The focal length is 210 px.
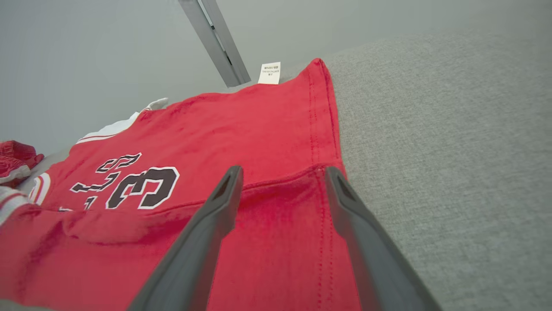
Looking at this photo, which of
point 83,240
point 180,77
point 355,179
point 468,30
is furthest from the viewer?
point 180,77

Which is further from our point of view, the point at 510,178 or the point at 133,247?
the point at 133,247

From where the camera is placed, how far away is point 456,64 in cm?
18.5

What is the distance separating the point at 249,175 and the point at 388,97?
0.441 feet

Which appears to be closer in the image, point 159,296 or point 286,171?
point 159,296

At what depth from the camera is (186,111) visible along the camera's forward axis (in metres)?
0.271

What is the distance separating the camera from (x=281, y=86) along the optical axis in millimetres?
243

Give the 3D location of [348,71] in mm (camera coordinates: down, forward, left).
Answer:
(-90, 235, -81)

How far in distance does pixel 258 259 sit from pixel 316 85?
16.9 cm

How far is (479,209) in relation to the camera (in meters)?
0.105

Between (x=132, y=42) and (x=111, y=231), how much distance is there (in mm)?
560

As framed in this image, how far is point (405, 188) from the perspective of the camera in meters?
0.124

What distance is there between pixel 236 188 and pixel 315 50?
555 mm

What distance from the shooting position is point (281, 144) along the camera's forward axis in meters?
0.177

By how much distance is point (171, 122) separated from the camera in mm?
273

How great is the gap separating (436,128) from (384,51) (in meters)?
0.144

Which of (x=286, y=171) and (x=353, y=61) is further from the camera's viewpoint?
(x=353, y=61)

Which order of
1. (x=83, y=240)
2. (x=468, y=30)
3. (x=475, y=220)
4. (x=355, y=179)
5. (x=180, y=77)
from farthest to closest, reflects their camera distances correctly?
(x=180, y=77), (x=468, y=30), (x=83, y=240), (x=355, y=179), (x=475, y=220)

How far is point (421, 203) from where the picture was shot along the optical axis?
116 mm

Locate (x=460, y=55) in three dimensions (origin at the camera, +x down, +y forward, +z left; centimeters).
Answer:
(-9.2, 19.2, -17.3)

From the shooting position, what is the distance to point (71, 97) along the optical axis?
62.9cm

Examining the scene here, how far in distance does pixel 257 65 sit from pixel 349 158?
1.670ft

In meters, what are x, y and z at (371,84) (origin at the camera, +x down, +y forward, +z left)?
(-0.066, 0.202, -0.091)
